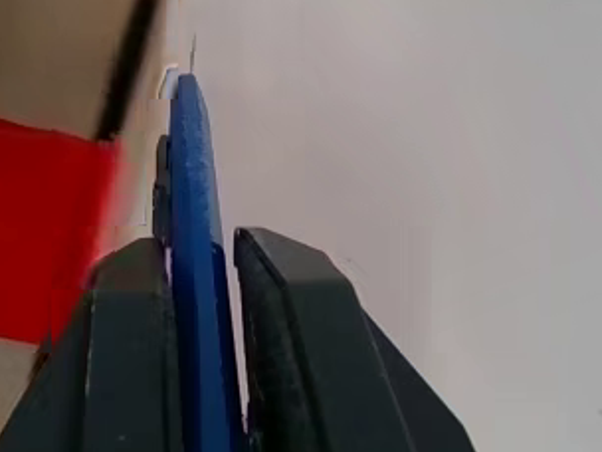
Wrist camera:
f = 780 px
Is the blue cutter @ column 195, row 183 more in the foreground than pixel column 70, row 211? Return JSON.
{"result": true}
How far away does pixel column 125, row 395 sit from the point where this was shot? Report lengths in centimeters. Return JSON.
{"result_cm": 6.4}
Please tell me the depth of pixel column 26, row 349 as seen from the camera. Report lengths in centimeters. Return JSON.
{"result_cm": 14.8}
Find the distance between pixel column 357, row 409 and the camera. Report lengths in centimeters. Return JSON.
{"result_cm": 6.5}
How far off is pixel column 86, row 407 from whoever took this picture? Report lengths in centimeters. Return JSON.
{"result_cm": 6.2}
Is the camera more than 17 centimetres away from pixel column 301, row 351? Return JSON.
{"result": false}
